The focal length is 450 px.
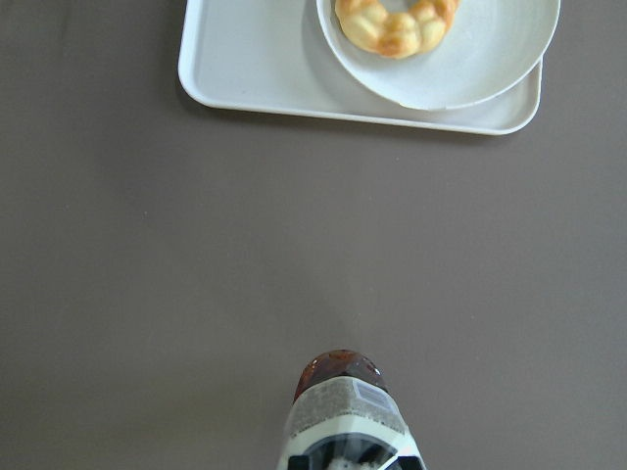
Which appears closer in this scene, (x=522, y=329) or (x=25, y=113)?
(x=522, y=329)

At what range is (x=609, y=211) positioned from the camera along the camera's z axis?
1.234 feet

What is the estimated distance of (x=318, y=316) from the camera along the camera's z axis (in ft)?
1.239

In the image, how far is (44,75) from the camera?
406 mm

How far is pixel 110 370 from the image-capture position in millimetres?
380

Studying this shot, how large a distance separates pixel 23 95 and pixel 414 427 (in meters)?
0.446

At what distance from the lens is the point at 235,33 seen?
1.318 ft

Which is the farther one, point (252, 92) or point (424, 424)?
point (252, 92)

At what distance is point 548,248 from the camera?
14.78 inches

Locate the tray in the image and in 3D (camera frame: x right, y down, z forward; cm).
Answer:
[246, 63], at (-6.0, -15.0, 39.9)

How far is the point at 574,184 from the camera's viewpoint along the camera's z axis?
37.9cm

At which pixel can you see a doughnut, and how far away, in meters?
[397, 19], 0.367 meters

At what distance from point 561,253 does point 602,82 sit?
0.152 meters

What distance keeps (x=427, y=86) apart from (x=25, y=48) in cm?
36.2

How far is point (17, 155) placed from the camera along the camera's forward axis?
0.401 m

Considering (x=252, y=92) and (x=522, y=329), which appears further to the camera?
(x=252, y=92)

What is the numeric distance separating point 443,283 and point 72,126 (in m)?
0.350

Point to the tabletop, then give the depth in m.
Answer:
(147, 294), 0.385 m

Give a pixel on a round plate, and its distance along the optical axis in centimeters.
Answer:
[489,72], 38.0 centimeters

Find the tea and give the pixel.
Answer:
(348,416)

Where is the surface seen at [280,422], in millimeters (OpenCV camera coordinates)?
(-28, 155, 371)

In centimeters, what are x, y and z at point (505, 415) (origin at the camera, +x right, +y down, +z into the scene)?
(15.3, 14.7, 36.5)
